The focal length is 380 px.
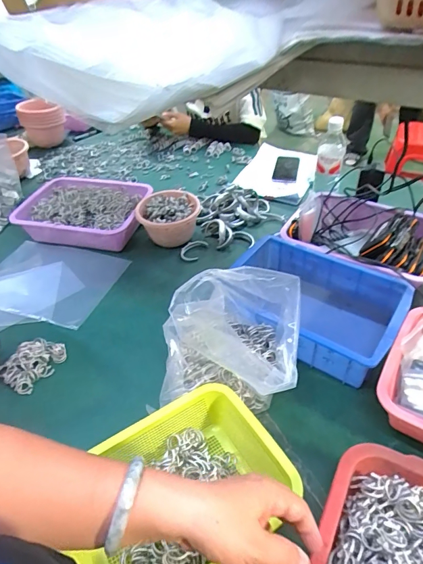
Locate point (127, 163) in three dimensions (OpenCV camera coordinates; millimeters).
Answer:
(-271, -379, 1215)

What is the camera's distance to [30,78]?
0.37m

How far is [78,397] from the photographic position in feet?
2.03

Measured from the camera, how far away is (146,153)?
1265mm

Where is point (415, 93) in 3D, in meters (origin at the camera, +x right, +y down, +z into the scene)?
(0.177, -0.163, 0.327)

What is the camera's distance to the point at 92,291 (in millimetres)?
801

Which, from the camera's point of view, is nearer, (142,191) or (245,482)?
(245,482)

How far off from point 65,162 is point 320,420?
1139 millimetres

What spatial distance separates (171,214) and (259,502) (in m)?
0.68

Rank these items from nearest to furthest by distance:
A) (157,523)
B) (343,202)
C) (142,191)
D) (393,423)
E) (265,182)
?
(157,523), (393,423), (343,202), (142,191), (265,182)

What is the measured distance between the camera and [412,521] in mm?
386

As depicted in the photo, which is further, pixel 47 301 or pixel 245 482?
pixel 47 301

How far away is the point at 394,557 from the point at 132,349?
48.4 cm

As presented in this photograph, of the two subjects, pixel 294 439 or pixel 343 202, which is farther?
pixel 343 202

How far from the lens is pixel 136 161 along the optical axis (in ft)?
4.02

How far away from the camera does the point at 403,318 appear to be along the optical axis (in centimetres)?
59.7

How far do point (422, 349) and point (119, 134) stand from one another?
113.5cm

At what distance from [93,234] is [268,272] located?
0.49 meters

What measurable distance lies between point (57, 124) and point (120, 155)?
0.23 m

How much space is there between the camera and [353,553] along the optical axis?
1.206ft

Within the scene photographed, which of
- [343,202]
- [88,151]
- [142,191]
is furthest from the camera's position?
[88,151]

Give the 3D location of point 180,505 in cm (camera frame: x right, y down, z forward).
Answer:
(-2.3, 16.2, 27.5)

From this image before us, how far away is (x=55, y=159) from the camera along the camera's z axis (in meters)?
1.28
